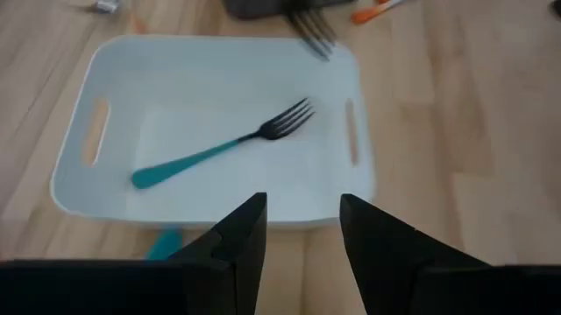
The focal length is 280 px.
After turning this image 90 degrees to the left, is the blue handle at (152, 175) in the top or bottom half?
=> bottom
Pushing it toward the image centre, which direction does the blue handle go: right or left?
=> right
